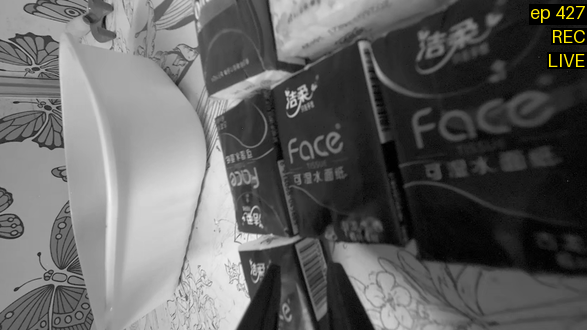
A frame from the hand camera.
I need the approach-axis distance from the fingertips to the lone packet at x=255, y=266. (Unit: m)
0.014 m

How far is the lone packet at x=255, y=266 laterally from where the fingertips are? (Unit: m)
Left 0.024 m

